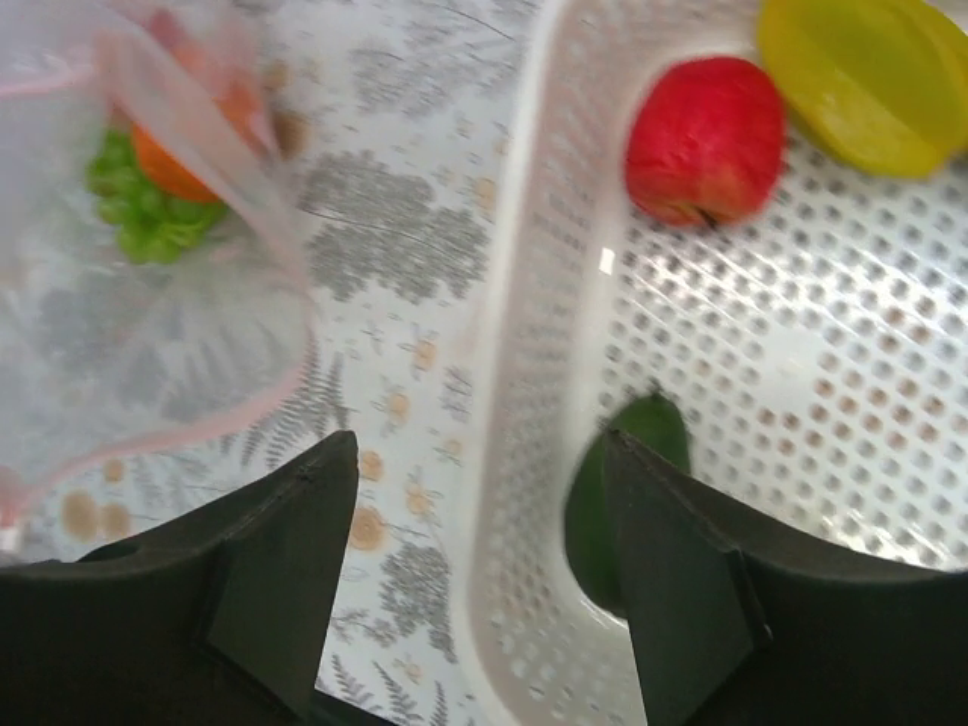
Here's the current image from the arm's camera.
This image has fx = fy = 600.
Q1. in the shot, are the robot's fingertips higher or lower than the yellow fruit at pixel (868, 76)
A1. Lower.

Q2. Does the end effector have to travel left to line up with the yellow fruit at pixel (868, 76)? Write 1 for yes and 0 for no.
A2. 0

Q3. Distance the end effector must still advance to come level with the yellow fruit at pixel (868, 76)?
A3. 0.14 m.

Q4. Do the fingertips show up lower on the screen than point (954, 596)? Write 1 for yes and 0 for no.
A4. 0.

